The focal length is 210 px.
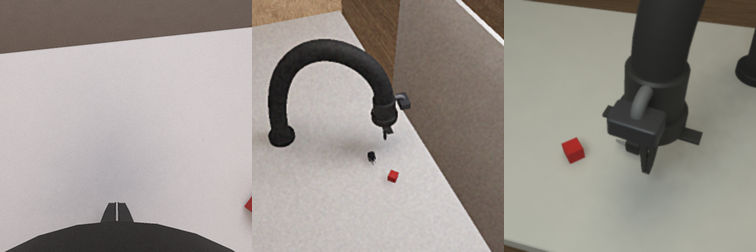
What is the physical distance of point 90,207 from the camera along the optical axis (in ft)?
0.604

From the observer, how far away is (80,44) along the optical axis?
1002 millimetres

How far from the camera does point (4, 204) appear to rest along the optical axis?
0.586 ft

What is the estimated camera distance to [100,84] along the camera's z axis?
0.618 feet

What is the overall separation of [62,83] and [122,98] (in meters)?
0.055

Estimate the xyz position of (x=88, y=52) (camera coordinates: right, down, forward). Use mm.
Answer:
(-33, -66, 188)

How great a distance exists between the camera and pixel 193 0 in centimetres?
77.3

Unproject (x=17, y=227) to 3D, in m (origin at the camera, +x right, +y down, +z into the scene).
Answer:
(-0.093, 0.086, 0.179)

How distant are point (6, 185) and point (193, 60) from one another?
198mm

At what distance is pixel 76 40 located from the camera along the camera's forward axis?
958mm

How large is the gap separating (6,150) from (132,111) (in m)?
0.114

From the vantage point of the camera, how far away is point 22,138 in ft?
0.596

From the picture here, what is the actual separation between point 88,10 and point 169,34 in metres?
0.447

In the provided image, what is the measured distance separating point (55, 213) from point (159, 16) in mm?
860

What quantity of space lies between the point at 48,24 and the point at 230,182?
829 mm

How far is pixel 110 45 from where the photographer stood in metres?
0.190

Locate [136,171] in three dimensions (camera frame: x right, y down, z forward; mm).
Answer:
(9, 40, 188)

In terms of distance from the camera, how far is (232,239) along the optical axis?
19.3cm
